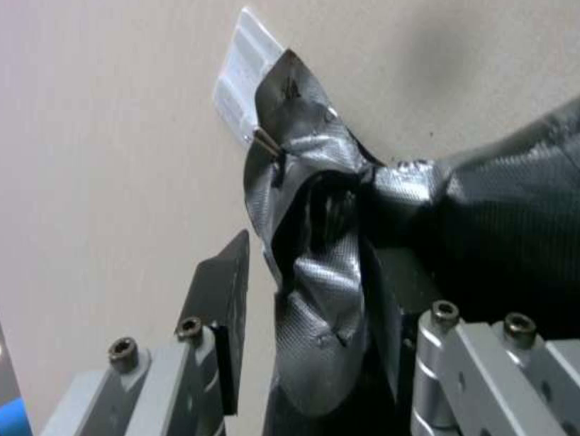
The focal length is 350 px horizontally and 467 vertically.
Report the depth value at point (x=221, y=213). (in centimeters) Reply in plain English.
In this image, the depth of point (x=221, y=213) is roughly 18.9 centimeters.
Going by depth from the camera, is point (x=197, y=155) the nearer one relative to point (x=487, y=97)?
no
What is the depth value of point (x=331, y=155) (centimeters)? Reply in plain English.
Point (x=331, y=155) is at a depth of 11.2 centimeters.
